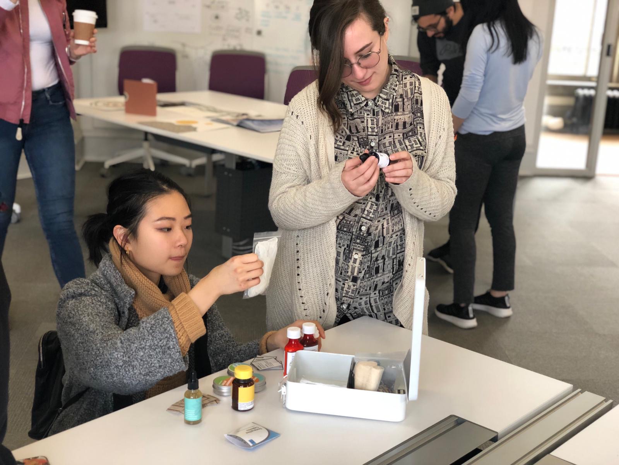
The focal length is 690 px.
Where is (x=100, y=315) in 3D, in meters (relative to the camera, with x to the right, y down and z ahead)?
(-0.43, 0.17, 1.43)

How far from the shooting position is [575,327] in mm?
3451

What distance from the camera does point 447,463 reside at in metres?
1.21

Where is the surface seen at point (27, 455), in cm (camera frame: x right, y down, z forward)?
(-47, 37, 116)

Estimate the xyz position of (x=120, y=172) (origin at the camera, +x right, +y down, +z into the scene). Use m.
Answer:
(-1.58, -0.50, 5.80)

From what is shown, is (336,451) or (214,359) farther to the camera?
(214,359)

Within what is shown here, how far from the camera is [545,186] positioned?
20.3 ft

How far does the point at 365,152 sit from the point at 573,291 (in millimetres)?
2714

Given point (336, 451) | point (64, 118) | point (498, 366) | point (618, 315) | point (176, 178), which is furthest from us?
point (176, 178)

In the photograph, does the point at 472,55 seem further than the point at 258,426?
Yes

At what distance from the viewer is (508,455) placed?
1.23m

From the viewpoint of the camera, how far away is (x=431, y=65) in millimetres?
3551

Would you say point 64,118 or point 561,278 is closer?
point 64,118

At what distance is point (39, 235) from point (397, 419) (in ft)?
11.7

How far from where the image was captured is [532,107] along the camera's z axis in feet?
20.6

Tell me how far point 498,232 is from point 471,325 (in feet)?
1.54

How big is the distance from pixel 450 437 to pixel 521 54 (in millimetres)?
2165

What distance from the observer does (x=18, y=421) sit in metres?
2.40

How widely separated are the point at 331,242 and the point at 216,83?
447 centimetres

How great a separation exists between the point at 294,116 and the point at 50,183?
1354 millimetres

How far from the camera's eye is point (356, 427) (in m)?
1.29

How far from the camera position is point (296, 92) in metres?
2.49

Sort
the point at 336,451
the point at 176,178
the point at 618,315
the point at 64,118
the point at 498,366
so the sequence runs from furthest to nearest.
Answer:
the point at 176,178, the point at 618,315, the point at 64,118, the point at 498,366, the point at 336,451
